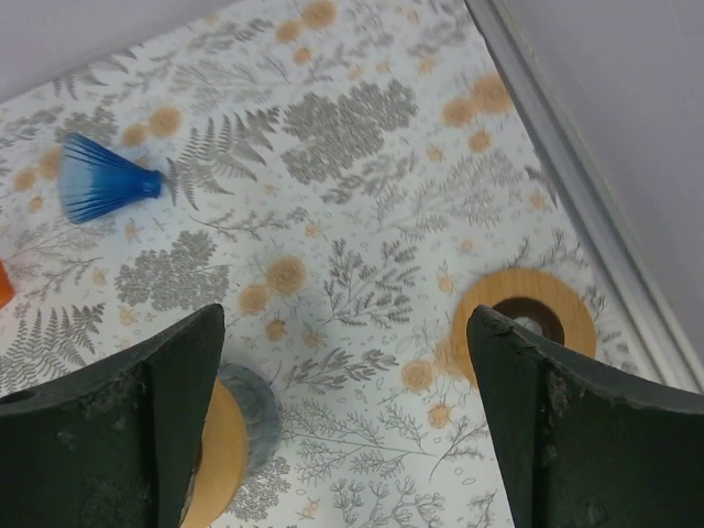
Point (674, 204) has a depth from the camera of 0.331 metres.
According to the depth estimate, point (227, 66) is 0.497 metres from the camera.
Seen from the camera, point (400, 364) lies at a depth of 0.397 metres.
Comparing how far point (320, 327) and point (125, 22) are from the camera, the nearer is point (320, 327).
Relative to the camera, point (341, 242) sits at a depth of 0.430 metres.
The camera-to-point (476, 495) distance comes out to 0.364 metres.
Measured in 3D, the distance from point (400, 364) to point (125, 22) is 0.505 metres.
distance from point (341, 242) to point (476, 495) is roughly 0.257 metres
